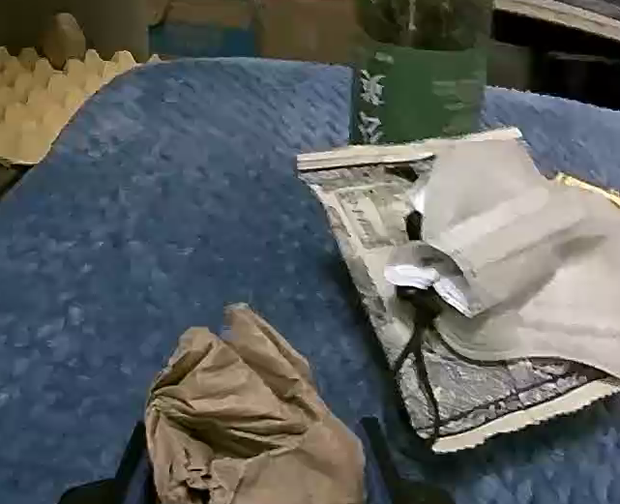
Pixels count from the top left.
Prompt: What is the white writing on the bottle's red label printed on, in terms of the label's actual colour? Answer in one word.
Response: Green

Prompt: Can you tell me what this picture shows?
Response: A crumpled brown item sits between dark gripper fingers over a blue textured cover, with a patterned flat item under a pale grey fabric piece, a green-labelled bottle and an egg tray further back.

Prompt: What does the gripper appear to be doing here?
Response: It seems to be picking up or holding a crumpled piece of brown paper.

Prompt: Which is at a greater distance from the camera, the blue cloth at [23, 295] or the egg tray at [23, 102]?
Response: egg tray

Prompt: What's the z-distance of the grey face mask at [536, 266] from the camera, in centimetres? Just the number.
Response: 17.1

